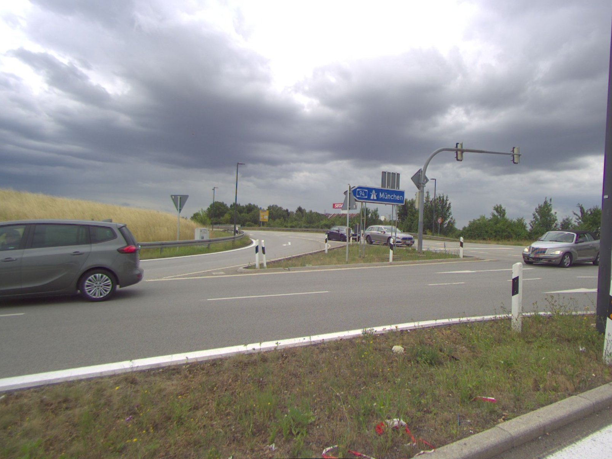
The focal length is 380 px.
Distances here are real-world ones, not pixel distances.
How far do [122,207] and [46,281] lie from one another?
29.5 metres

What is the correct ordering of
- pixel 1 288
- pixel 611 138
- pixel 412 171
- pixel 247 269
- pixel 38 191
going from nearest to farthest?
pixel 611 138 → pixel 1 288 → pixel 247 269 → pixel 412 171 → pixel 38 191

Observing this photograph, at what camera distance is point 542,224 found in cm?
4254

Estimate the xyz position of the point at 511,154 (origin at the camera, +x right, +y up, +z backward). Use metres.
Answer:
(13.36, 4.67, -23.97)

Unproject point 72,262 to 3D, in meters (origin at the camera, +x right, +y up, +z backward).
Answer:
(-4.58, -0.63, -7.57)

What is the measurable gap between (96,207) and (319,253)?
803 inches

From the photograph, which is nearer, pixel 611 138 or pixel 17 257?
pixel 611 138

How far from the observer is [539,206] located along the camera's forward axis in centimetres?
4256

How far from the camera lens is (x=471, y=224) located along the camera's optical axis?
44.7 metres

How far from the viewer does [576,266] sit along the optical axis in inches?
560

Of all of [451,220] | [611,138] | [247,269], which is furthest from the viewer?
[451,220]

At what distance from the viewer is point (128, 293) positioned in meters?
8.10

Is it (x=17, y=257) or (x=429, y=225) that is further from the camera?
(x=429, y=225)

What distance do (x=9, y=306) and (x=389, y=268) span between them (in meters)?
10.5

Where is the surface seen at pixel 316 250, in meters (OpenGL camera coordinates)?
(0.61, -1.09, -20.49)

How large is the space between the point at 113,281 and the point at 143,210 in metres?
29.8

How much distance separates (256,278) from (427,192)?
44.8m

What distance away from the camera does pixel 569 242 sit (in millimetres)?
15381

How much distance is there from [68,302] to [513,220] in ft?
153

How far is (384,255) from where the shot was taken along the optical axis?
1722 cm

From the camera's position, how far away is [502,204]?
4441 cm

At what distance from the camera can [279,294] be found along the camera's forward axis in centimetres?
834

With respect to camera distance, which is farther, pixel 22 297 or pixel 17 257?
pixel 22 297
